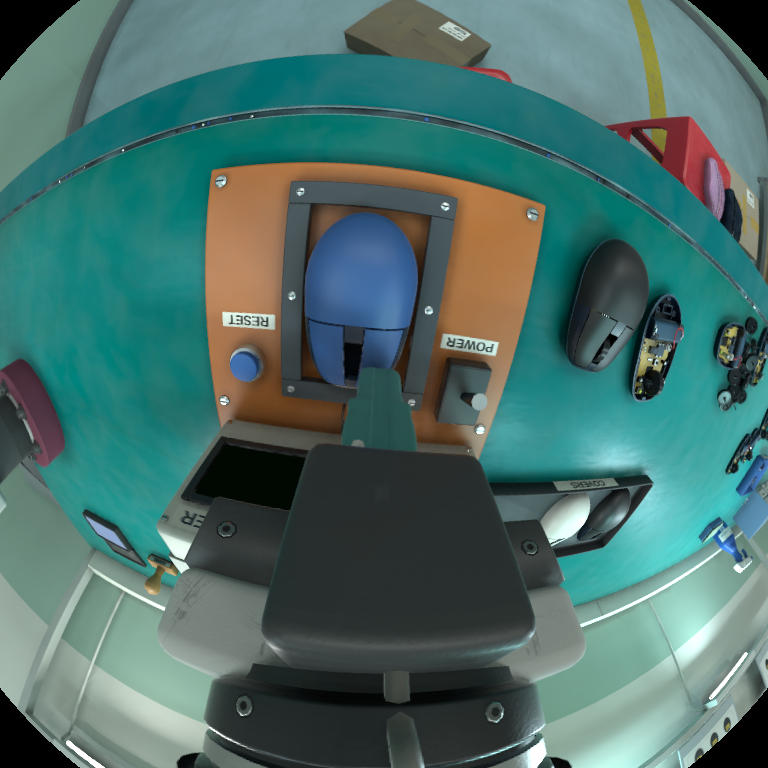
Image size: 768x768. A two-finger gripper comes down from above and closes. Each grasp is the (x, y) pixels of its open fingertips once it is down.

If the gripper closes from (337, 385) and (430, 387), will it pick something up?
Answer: No

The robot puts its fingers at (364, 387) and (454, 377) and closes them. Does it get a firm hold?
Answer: No

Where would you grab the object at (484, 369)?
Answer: [[425, 390], [497, 398]]

